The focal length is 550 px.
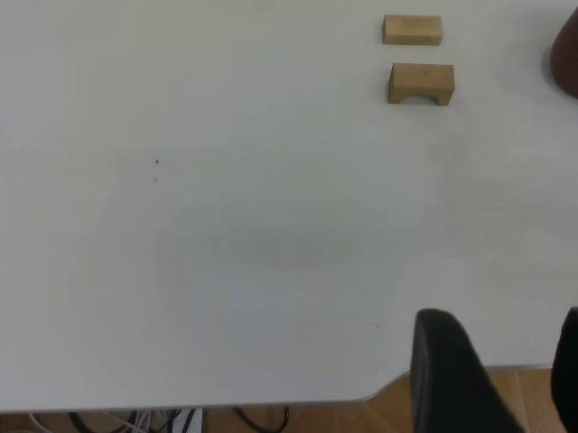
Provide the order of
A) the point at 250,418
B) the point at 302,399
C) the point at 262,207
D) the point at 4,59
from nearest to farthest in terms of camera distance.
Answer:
the point at 302,399 < the point at 262,207 < the point at 4,59 < the point at 250,418

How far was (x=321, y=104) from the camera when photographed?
1.918ft

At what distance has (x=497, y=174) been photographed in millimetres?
547

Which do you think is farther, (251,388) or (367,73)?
(367,73)

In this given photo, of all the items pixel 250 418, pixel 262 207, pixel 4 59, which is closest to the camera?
pixel 262 207

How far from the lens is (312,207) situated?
1.751 ft

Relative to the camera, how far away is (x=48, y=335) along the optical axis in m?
0.484

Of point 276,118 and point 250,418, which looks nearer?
point 276,118

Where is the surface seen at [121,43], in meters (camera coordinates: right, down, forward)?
(-0.193, -0.201, 0.621)

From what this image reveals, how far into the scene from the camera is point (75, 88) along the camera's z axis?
595 mm

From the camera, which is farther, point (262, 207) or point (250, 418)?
point (250, 418)

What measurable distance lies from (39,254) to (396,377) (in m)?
0.340

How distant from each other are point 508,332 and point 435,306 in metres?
0.063

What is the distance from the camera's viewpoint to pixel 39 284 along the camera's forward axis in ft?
1.651

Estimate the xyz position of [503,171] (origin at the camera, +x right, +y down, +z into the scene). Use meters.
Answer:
(0.205, -0.051, 0.548)

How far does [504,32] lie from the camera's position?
62.3 cm

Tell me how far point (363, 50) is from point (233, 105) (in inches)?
6.25

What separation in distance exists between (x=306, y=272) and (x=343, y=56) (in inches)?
10.11

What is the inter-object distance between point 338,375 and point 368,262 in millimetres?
106

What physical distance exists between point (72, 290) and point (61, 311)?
0.020 m

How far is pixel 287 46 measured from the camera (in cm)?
61.8

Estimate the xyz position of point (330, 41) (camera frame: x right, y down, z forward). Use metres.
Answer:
(0.039, -0.204, 0.621)

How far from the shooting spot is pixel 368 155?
55.8 centimetres
